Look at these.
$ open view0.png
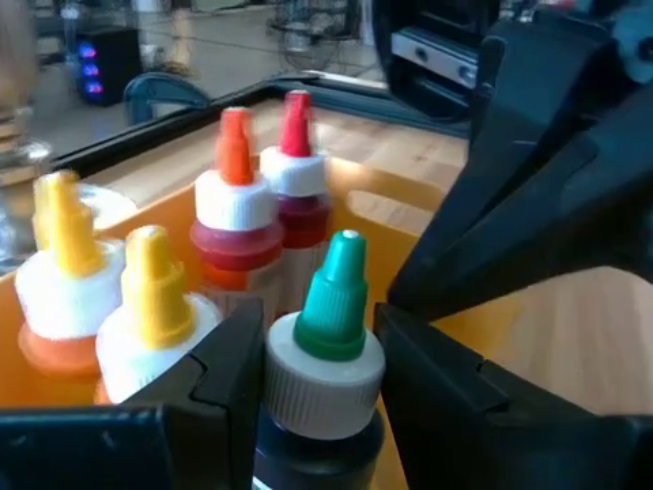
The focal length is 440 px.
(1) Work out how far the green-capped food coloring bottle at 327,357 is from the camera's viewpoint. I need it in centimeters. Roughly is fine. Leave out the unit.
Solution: 9
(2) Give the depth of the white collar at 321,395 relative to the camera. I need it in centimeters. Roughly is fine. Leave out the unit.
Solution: 9
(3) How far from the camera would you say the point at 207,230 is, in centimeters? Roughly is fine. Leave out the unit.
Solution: 16
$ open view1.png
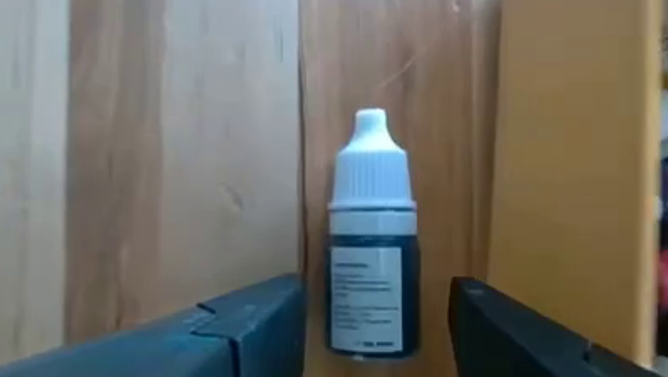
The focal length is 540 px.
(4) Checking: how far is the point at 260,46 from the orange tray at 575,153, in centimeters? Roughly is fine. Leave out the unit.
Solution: 6
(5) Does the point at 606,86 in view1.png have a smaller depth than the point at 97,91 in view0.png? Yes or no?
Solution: yes
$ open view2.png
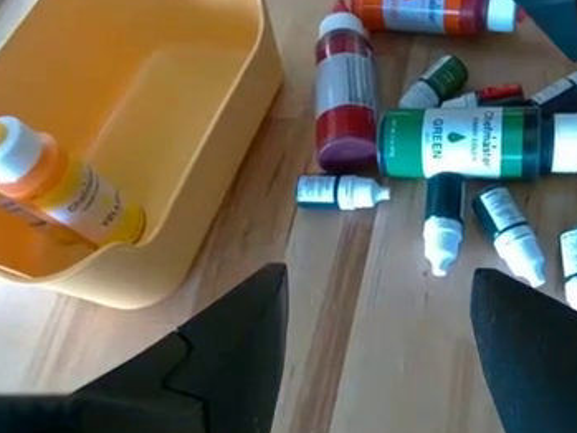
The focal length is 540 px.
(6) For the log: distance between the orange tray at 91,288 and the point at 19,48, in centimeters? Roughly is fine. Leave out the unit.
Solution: 16
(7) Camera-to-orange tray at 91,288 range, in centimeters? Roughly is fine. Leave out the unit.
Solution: 25
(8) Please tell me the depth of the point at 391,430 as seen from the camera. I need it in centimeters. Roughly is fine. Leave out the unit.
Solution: 23
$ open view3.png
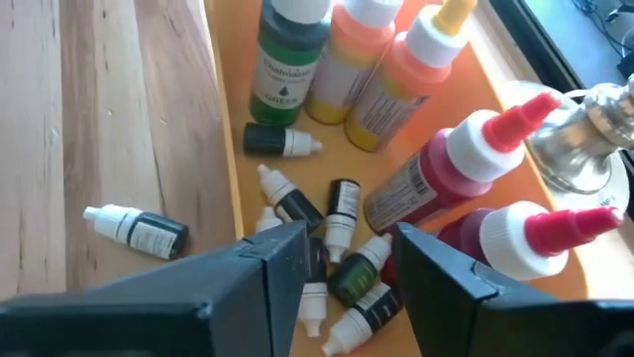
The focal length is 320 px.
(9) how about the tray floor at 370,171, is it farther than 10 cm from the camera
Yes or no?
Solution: yes
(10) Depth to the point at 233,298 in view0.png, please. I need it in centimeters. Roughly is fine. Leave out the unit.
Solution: 17
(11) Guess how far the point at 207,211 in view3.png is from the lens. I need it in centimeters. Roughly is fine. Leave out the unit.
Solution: 18
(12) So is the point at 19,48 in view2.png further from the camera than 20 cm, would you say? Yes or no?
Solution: yes
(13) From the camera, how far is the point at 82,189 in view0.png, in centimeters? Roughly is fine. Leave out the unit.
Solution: 28
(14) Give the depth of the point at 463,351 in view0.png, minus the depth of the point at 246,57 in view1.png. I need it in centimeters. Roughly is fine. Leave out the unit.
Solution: -3
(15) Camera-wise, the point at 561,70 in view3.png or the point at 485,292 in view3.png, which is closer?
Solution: point at 485,292 in view3.png
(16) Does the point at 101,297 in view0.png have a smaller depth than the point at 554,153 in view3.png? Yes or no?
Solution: yes
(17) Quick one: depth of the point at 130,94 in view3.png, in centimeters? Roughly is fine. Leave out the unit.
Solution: 20
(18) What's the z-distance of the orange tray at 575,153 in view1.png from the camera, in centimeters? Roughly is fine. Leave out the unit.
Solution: 10
